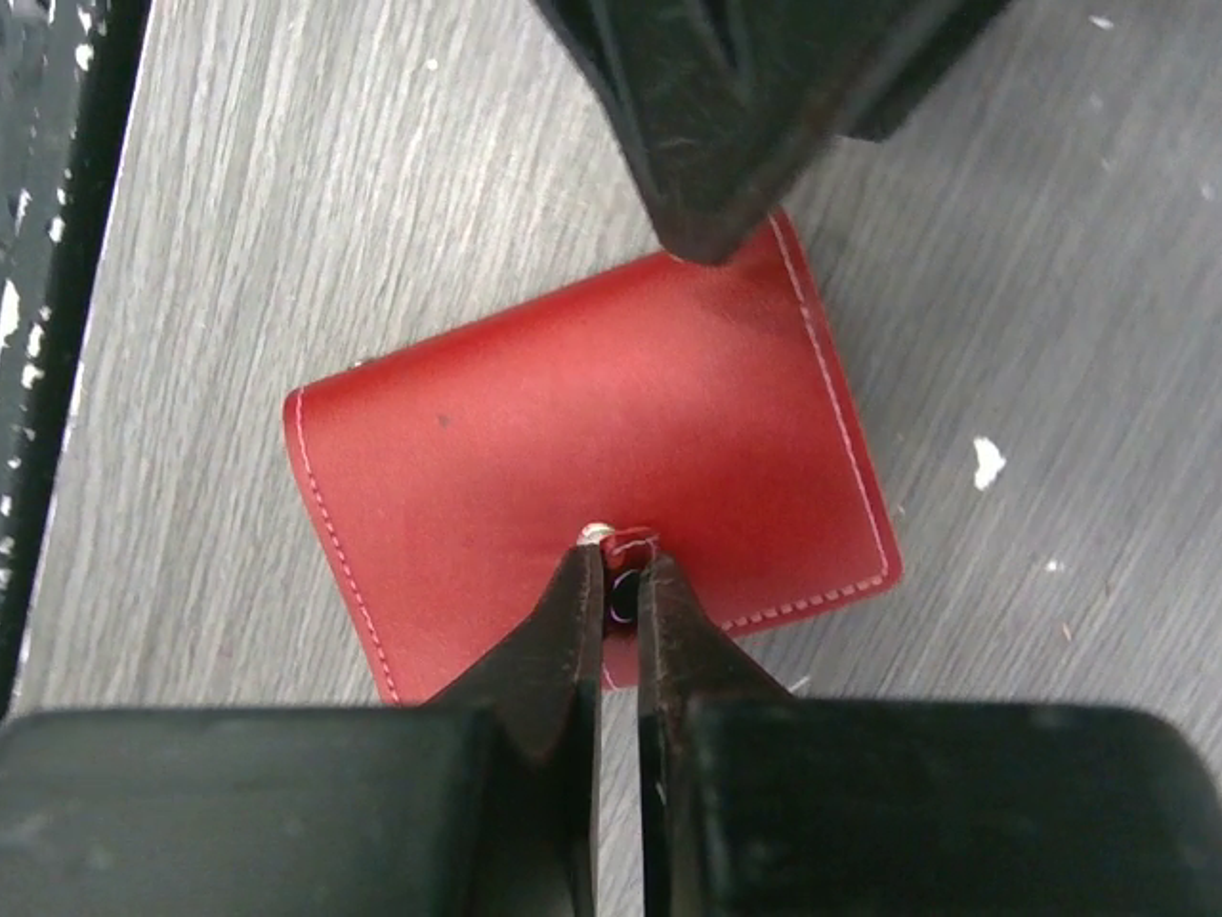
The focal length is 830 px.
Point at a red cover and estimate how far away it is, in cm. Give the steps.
Location: (636, 405)
Endpoints: (331, 565), (849, 397)
Span in the image = √((849 - 331)² + (565 - 397)²) = 545 px
Real span ≈ 10.2 cm
Depth = focal length · real span / span in the image = 830 · 10.2 / 545 = 15.5 cm
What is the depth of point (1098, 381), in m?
0.163
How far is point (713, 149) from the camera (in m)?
0.104
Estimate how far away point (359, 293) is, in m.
0.174
